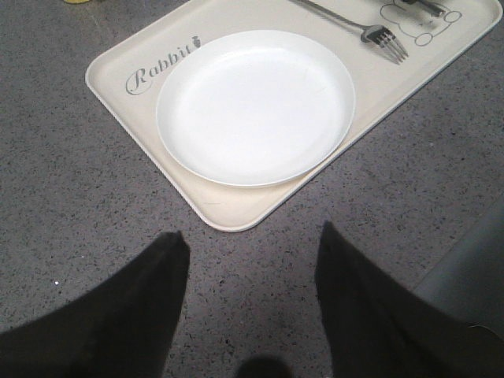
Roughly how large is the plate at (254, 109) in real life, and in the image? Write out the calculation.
Physical span ≈ 18.3 cm
Edges: (156, 108), (353, 108)
Span in pixels = 353 - 156 = 197 px
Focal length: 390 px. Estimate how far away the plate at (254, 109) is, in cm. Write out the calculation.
Distance = focal length · physical span / span in pixels = 390 · 18.3 / 197 = 36.2 cm
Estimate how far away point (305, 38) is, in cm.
39.2
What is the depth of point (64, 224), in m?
0.336
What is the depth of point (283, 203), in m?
0.321
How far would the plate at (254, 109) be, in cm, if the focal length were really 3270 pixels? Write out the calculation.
Distance = focal length · physical span / span in pixels = 3270 · 18.3 / 197 = 303.8 cm
